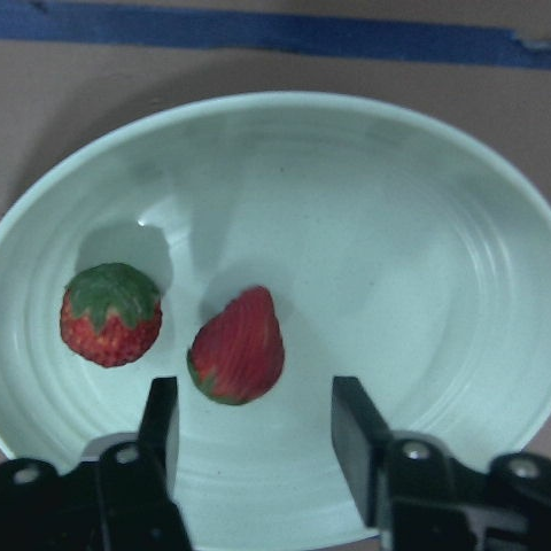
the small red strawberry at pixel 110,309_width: 30 mm
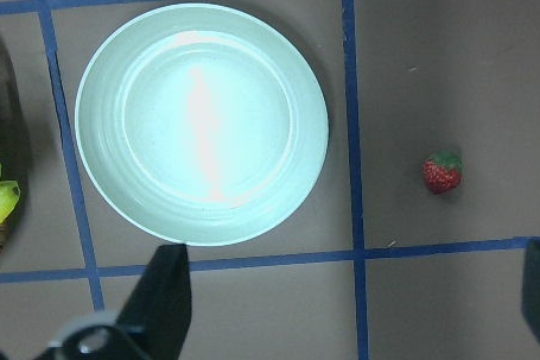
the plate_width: 197 mm
